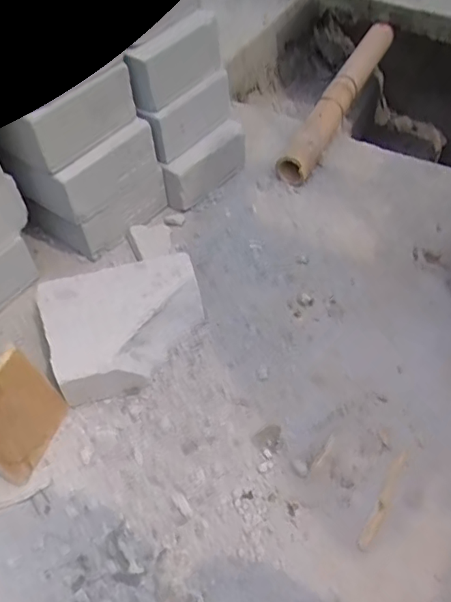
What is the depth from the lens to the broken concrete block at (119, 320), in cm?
87.7
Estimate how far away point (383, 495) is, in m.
0.758
